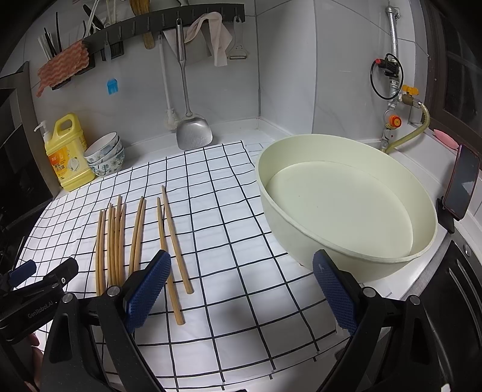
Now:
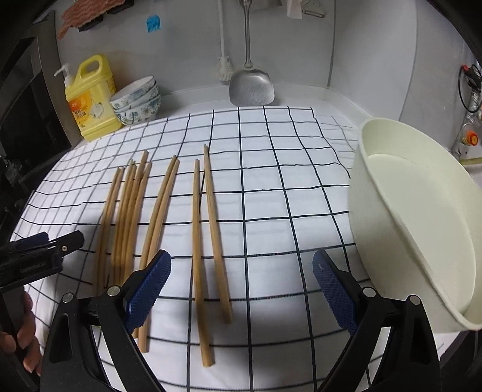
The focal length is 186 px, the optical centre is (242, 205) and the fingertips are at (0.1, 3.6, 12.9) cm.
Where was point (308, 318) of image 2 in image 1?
[242, 282]
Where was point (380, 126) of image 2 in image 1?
[288, 143]
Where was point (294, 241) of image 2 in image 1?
[227, 237]
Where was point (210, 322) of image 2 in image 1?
[178, 295]
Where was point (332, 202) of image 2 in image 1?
[253, 208]
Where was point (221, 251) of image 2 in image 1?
[180, 251]
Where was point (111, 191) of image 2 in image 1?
[98, 228]
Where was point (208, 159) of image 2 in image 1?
[165, 196]
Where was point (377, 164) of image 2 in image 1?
[290, 173]
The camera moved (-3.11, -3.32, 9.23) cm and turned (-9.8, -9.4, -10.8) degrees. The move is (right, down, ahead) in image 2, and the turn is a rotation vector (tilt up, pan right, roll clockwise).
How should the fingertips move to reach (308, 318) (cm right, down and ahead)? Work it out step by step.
Match in image 1: (242, 282)
Lens distortion: too large to triangulate
Estimated depth: about 12.0 cm
Right of the camera: about 5.2 cm
Down from the camera: about 8.9 cm
From the fingertips = (right, down, depth) - fingertips = (5.2, 8.9, 12.0) - (0.1, 3.6, 12.9) = (5.1, 5.3, -0.9) cm
Between the fingers? no
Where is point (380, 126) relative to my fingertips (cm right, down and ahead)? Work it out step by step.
Match in image 1: (288, 143)
Lens distortion: too large to triangulate
Estimated depth: about 18.1 cm
Right of the camera: about 18.7 cm
Down from the camera: about -10.8 cm
From the fingertips = (right, down, depth) - fingertips = (18.7, -10.8, 18.1) - (0.1, 3.6, 12.9) = (18.6, -14.4, 5.2) cm
Between the fingers? no
